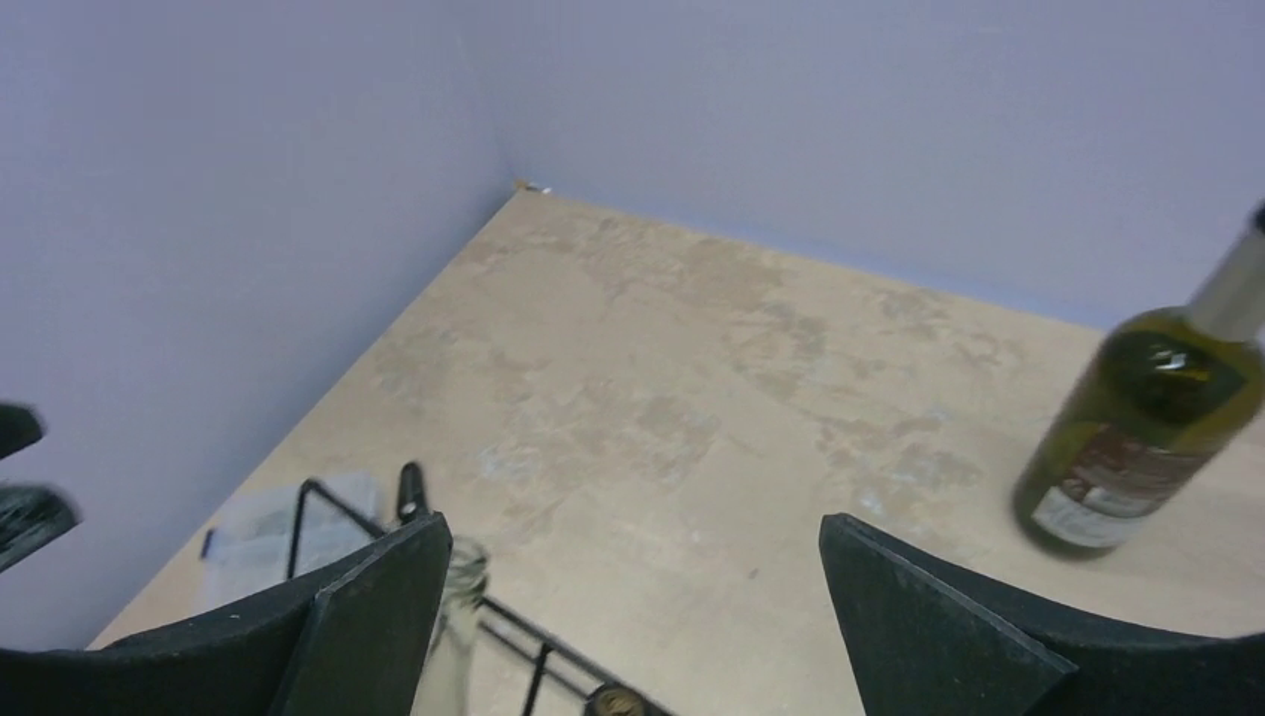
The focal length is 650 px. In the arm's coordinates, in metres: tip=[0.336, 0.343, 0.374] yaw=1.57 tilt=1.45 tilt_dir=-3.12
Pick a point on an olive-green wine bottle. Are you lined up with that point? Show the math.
Olive-green wine bottle: at (1149, 419)
Spot straight below the gripper: below the image
Gap right in the image ≈ 0.235 m
Gap up in the image ≈ 0.120 m
Image right, in the arm's axes = (cos(yaw), sin(yaw)) = (cos(1.57), sin(1.57)) = (0.001, 1.000)
Image up, in the arm's axes = (-sin(yaw), cos(yaw)) = (-1.000, 0.001)
Move = gap right × image right + gap up × image up = 0.235 × (0.001, 1.000) + 0.120 × (-1.000, 0.001) = (-0.120, 0.235) m
New position = tip + move = (0.336, 0.343) + (-0.120, 0.235) = (0.216, 0.578) m
Distance to move = √((-0.120)² + 0.235²) = 0.264 m
Lined up (within 0.02 m)? 0.264 ≥ 0.02, so no
